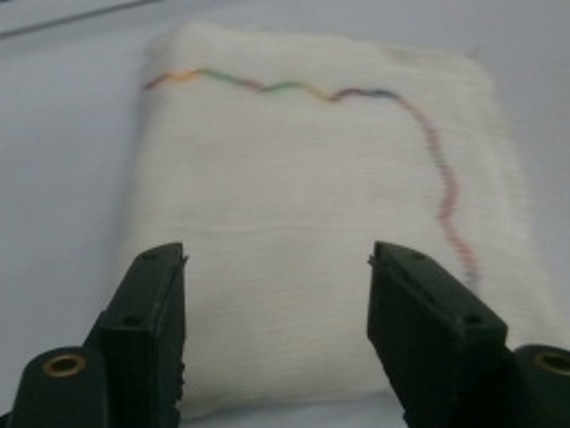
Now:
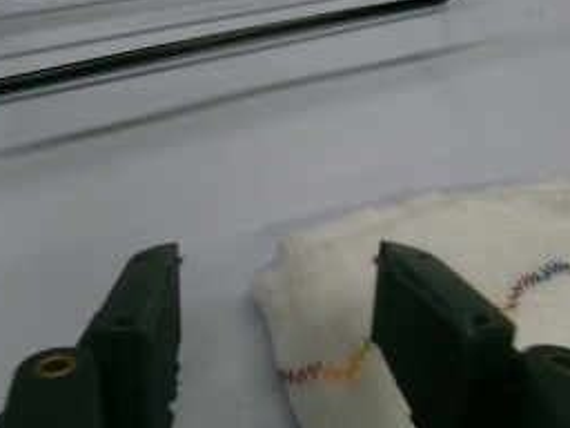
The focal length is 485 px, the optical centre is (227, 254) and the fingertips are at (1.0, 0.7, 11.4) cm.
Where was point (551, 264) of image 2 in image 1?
[380, 90]
